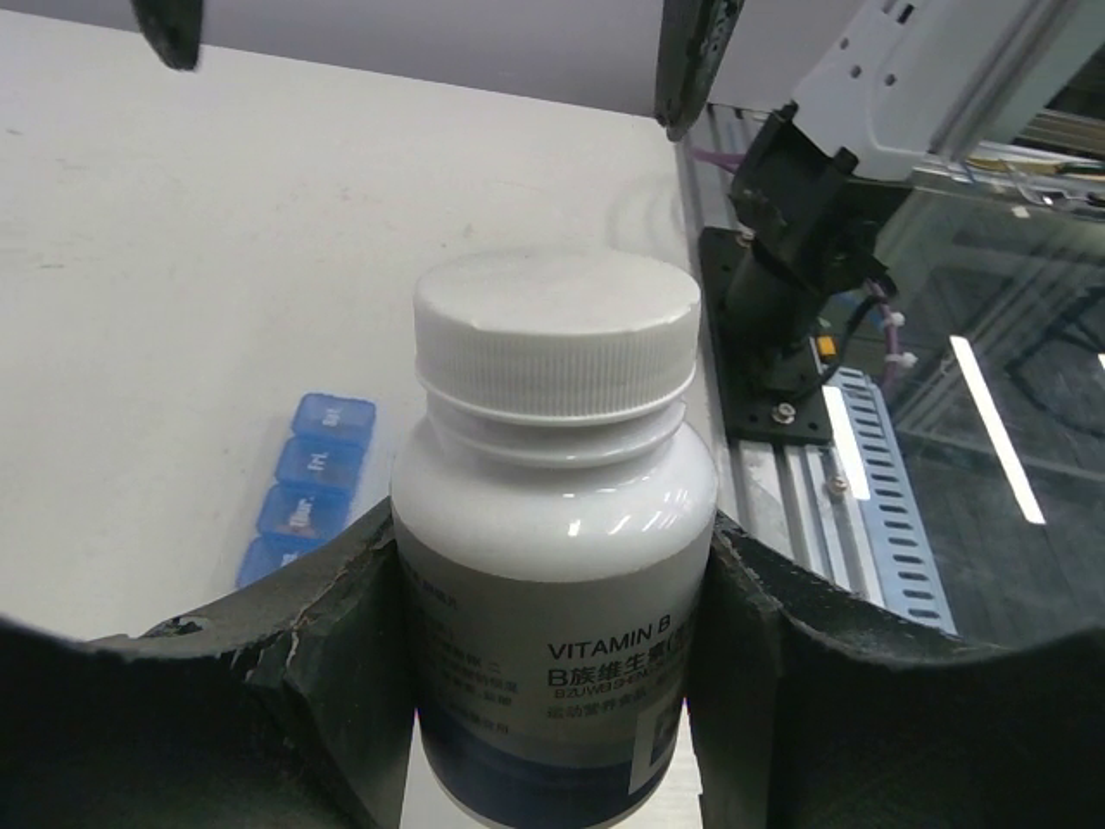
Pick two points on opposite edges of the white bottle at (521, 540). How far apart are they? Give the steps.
True span ~ 4.5 cm
Edge pixels: (397, 540), (708, 540)
Span in pixels = 708 - 397 = 311 px
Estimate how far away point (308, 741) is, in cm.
7.4
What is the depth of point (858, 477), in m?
0.417
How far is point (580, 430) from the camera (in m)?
0.083
